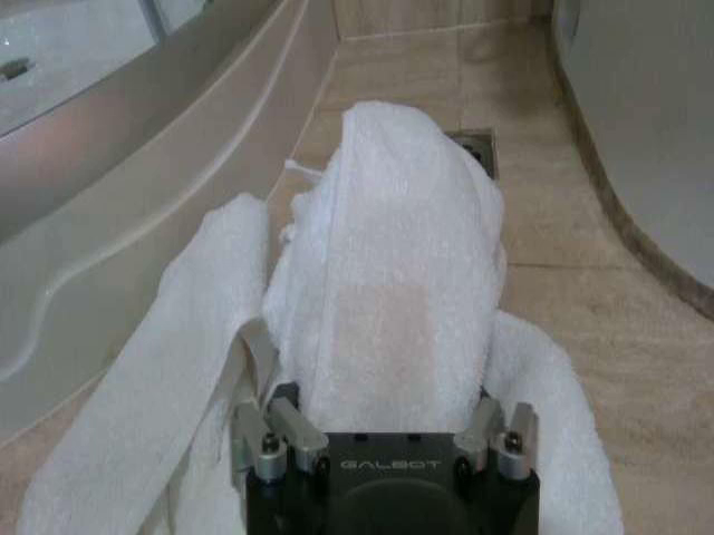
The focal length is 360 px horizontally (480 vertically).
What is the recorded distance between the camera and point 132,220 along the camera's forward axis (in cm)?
40.4

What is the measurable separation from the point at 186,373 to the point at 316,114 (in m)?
0.51

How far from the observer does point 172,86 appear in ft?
1.40

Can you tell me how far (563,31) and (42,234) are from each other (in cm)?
75.5

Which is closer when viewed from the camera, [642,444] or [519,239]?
[642,444]

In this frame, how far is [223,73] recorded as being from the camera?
482mm

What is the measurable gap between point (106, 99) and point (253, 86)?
209 millimetres

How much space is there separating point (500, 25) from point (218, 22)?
22.78 inches

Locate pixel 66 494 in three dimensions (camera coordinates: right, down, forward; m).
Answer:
(-0.189, 0.109, 0.230)

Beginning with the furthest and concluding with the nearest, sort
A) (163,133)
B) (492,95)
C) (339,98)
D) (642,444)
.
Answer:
1. (339,98)
2. (492,95)
3. (163,133)
4. (642,444)

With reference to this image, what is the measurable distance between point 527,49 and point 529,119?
0.19 metres

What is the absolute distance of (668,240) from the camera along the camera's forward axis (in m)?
0.35

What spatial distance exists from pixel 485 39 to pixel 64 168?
2.403 feet

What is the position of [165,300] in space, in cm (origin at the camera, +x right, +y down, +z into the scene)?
(-17.3, 2.0, 32.2)

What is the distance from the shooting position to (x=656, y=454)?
0.30 metres

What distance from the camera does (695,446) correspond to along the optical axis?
0.30 m

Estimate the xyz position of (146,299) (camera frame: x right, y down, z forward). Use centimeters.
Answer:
(-25.7, 2.7, 43.5)

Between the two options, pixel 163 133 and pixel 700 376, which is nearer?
pixel 700 376

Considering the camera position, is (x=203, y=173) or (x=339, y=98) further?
(x=339, y=98)

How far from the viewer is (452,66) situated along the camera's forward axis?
2.364 feet

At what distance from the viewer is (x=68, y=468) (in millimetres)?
238

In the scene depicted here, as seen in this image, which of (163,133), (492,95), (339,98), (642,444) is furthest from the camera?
(339,98)

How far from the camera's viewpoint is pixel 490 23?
76.5 centimetres
